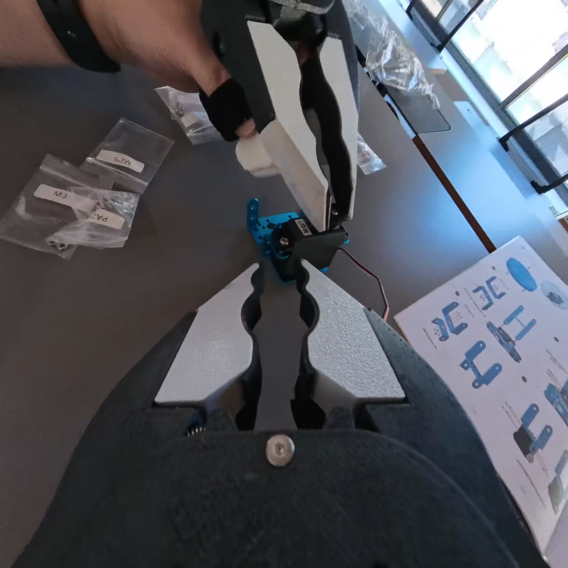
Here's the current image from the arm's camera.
- pixel column 323, row 500 or the servo at column 303, row 242 in front: pixel column 323, row 500
- farther one between pixel column 375, row 420 and pixel column 34, row 133: pixel column 34, row 133
- proximity winner pixel column 444, row 330 vs pixel column 258, row 485: pixel column 258, row 485
- dist the servo at column 303, row 242 to pixel column 29, row 272: 162mm
- depth of pixel column 320, row 416: 162mm
- camera range to pixel column 29, row 272: 139mm
- pixel column 320, row 416 to pixel column 444, row 330 straight line: 153mm
